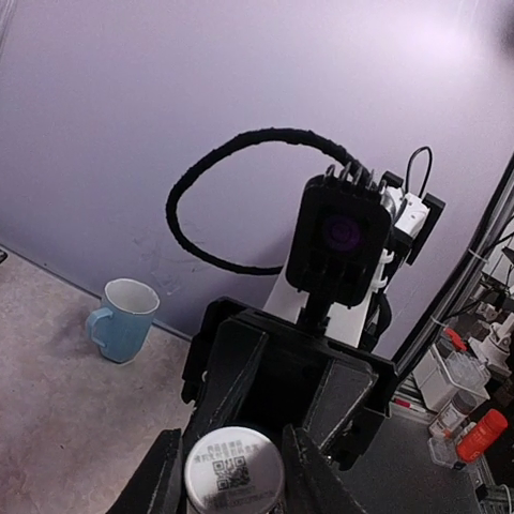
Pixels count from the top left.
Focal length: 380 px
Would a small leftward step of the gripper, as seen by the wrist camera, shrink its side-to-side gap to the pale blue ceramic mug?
Yes.

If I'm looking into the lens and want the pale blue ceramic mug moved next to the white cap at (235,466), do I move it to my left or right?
Left.

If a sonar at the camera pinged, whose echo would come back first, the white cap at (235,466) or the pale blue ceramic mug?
The white cap.

